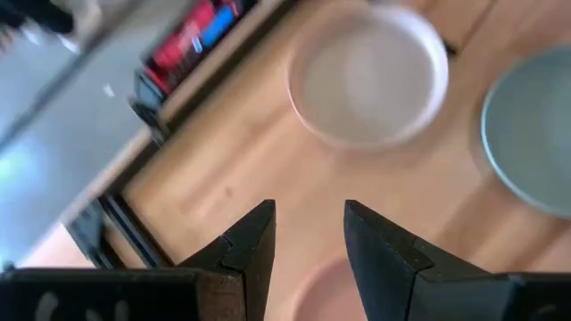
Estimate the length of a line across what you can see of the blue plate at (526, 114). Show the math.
True size ≈ 15.3 cm
Opposite edges: (525, 61), (525, 201)
Apparent size = 201 − 61 = 140 px
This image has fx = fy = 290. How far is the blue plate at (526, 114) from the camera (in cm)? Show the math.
Distance = focal length × true size ÷ apparent size = 290 × 15.3 ÷ 140 = 31.7 cm
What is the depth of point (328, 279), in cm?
31.7
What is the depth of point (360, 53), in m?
0.370
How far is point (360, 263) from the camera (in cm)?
8.8
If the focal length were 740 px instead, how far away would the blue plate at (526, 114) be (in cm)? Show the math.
Distance = focal length × true size ÷ apparent size = 740 × 15.3 ÷ 140 = 80.9 cm
